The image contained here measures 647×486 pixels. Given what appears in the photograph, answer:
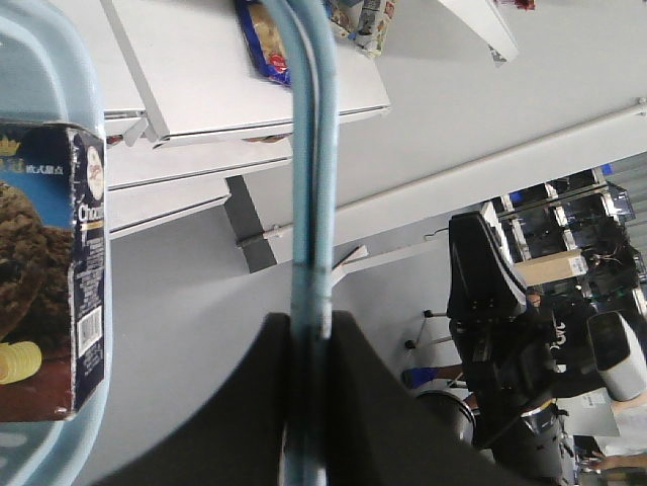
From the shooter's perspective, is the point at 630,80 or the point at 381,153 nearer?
the point at 630,80

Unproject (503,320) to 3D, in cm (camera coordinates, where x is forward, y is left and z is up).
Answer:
(35.0, -13.4, -6.7)

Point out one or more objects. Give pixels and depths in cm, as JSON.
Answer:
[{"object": "cookies", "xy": [45, 293], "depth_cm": 21.0}, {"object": "handle", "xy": [308, 151], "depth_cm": 10.1}]

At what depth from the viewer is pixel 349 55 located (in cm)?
108.6

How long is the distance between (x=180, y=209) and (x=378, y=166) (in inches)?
23.21

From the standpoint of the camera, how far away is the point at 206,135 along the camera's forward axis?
0.567 meters

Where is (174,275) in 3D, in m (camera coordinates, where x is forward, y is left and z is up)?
(1.446, 0.399, -0.148)

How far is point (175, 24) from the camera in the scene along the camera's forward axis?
591 millimetres

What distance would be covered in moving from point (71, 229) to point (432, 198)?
132.3 cm

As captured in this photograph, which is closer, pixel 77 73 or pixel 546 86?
pixel 77 73

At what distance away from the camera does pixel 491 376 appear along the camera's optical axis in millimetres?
346

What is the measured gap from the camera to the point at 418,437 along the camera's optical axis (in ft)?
0.222

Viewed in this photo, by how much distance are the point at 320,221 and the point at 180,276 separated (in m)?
1.424

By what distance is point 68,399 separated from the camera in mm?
211

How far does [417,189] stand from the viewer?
4.798ft

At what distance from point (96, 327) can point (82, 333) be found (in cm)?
1.5

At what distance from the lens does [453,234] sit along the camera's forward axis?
14.18 inches

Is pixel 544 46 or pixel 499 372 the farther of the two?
pixel 544 46
